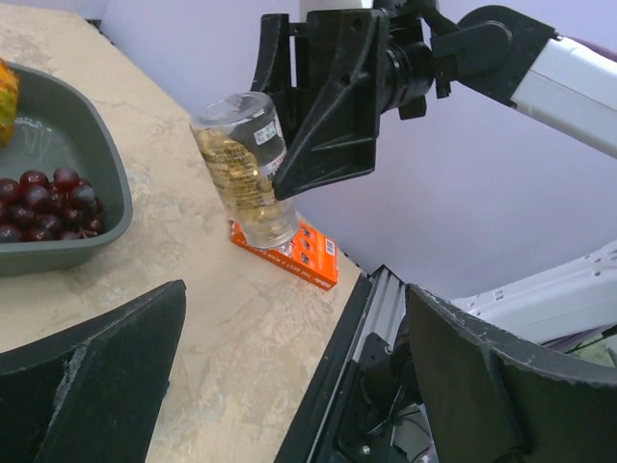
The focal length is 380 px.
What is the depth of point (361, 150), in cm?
26.1
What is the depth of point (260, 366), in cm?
42.6
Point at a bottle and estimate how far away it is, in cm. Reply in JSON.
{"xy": [246, 169], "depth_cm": 21.7}
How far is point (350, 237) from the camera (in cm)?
74.2
